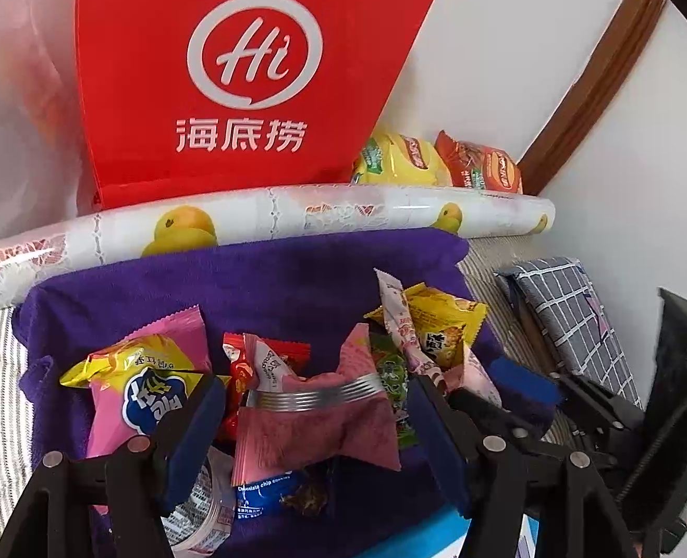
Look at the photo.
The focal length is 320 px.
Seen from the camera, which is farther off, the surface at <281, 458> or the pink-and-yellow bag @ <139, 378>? Looks like the surface at <281, 458>.
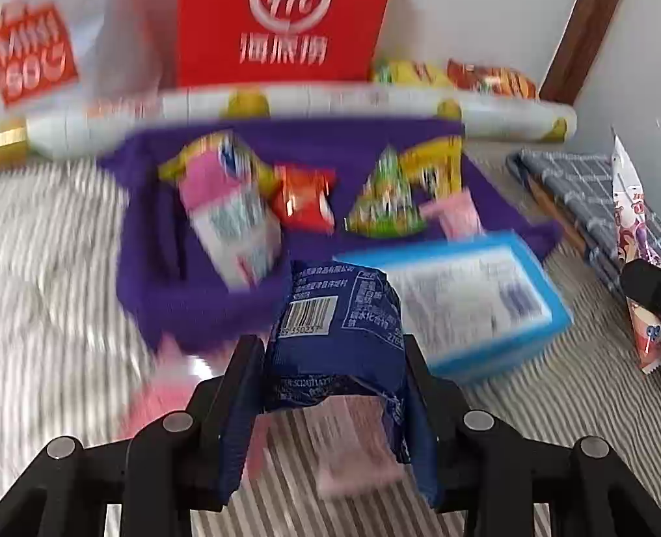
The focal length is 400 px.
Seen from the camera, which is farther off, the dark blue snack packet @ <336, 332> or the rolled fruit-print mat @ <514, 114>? Looks like the rolled fruit-print mat.
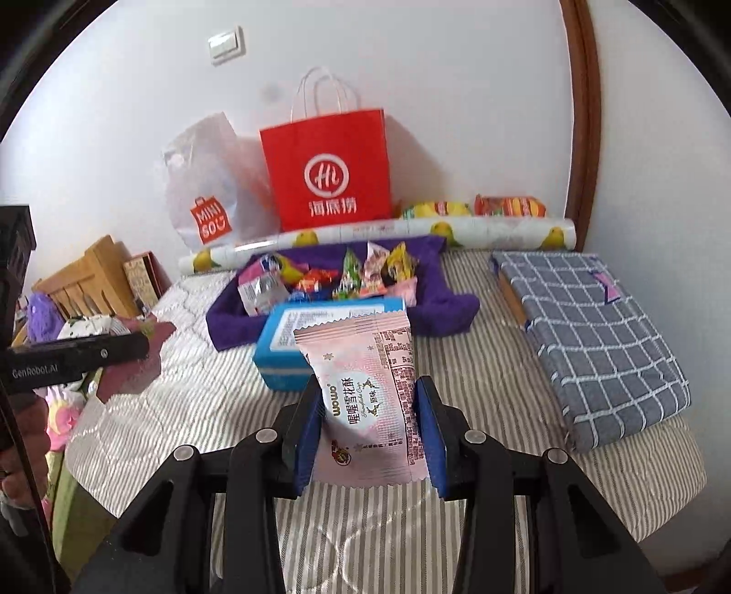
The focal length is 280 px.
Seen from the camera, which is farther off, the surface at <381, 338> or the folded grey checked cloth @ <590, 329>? Looks like the folded grey checked cloth @ <590, 329>.
